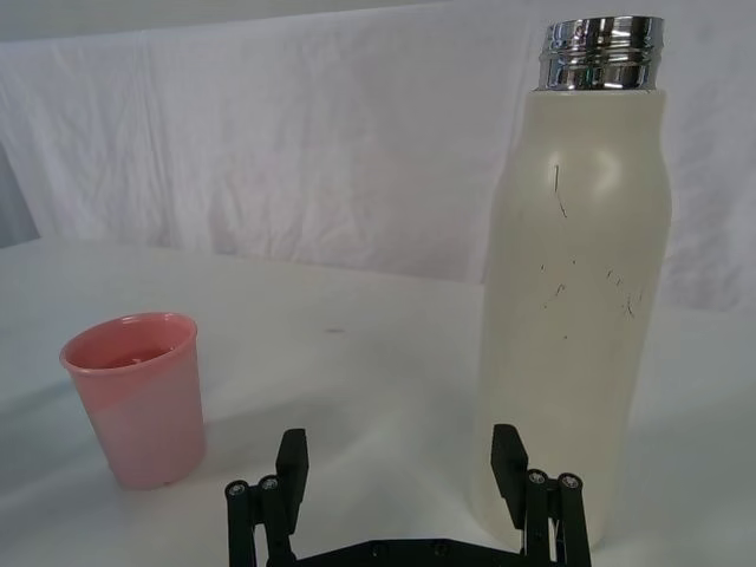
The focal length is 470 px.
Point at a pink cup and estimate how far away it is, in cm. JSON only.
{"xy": [136, 398], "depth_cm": 23.3}
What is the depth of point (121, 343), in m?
0.273
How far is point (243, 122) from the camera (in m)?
0.649
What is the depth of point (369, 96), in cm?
57.3
